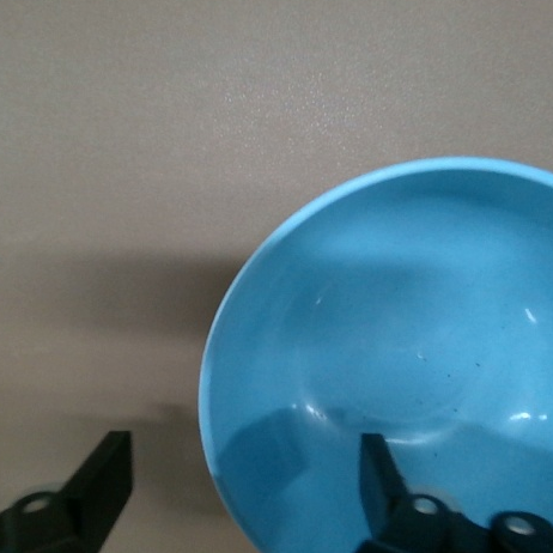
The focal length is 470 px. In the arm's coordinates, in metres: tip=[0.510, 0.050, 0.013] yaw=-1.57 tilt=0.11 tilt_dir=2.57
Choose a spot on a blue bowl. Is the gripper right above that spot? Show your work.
Blue bowl: pixel (451, 305)
Going straight down, the gripper lands at: (246, 449)
Error right in the picture ~ 0.072 m
Error up in the picture ~ 0.050 m
Picture right, in the arm's axes = (cos(yaw), sin(yaw)) = (cos(-1.57), sin(-1.57)) = (0.001, -1.000)
Picture up, in the arm's axes = (-sin(yaw), cos(yaw)) = (1.000, 0.001)
Move = error right * picture right + error up * picture up = 0.072 * (0.001, -1.000) + 0.050 * (1.000, 0.001) = (0.050, -0.072) m
Target = tip + move = (0.510, 0.050) + (0.050, -0.072) = (0.560, -0.022) m
Length of the move = sqrt(0.050**2 + (-0.072)**2) = 0.088 m
Lined up (within 0.02 m)? 0.088 >= 0.02, so no
